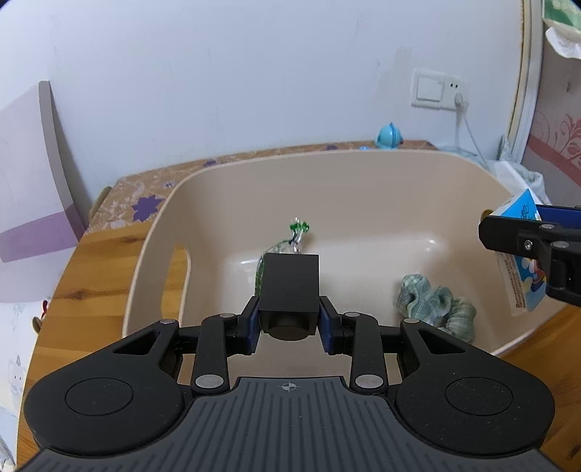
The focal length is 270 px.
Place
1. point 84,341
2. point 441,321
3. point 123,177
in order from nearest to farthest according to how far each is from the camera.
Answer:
point 441,321 < point 84,341 < point 123,177

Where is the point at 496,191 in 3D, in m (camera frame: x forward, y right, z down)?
(0.203, 0.200, -0.046)

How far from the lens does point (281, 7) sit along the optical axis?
359 millimetres

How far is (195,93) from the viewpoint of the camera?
44.7 cm

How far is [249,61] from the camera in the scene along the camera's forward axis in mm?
425

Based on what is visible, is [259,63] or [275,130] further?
[275,130]

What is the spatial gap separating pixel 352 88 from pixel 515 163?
48.1 cm

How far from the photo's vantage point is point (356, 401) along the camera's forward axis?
5.4 centimetres

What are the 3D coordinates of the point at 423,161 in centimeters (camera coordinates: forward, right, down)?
(25.0, 13.9, -8.1)

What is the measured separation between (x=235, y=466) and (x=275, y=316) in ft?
0.317

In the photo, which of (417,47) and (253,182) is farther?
(417,47)

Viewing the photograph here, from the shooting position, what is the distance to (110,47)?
33.4 centimetres

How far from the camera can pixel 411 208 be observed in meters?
0.287

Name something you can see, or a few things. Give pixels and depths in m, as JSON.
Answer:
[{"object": "beige bin", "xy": [363, 163], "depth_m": 0.250}]

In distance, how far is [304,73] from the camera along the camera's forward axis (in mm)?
455

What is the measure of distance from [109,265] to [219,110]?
0.351 m

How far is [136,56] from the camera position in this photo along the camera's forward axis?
366 millimetres

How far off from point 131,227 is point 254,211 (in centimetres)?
23.9
